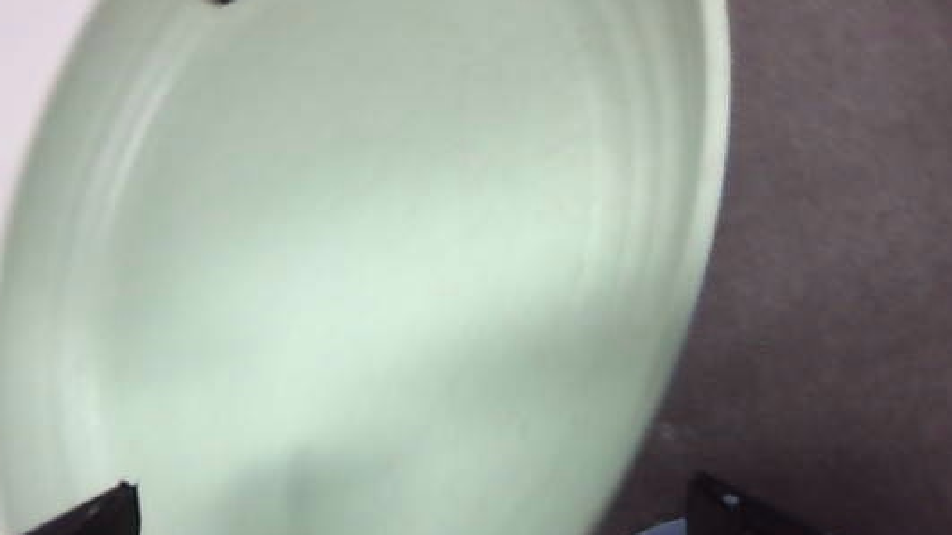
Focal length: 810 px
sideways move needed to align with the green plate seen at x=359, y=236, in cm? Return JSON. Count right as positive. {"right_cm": -1.5}
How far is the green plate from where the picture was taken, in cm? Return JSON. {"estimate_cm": 21.8}
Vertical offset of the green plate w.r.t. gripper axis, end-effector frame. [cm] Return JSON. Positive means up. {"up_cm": 2.2}
